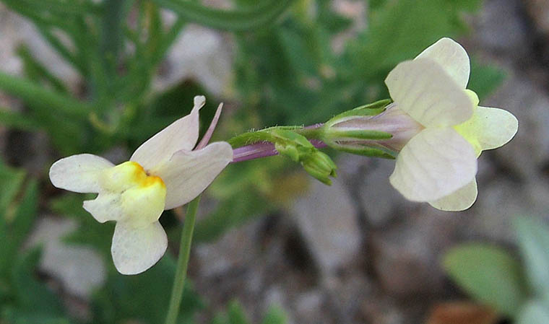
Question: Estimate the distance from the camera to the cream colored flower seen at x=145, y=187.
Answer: approx. 6.8 cm

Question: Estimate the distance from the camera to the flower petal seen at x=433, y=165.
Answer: approx. 6.4 cm

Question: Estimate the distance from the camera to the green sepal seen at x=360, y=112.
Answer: approx. 7.0 cm

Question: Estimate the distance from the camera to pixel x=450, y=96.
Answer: approx. 6.4 cm

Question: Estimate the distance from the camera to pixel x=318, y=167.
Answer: approx. 6.7 cm

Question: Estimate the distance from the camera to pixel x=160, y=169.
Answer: approx. 6.8 cm

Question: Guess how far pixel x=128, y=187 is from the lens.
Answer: approx. 6.8 cm

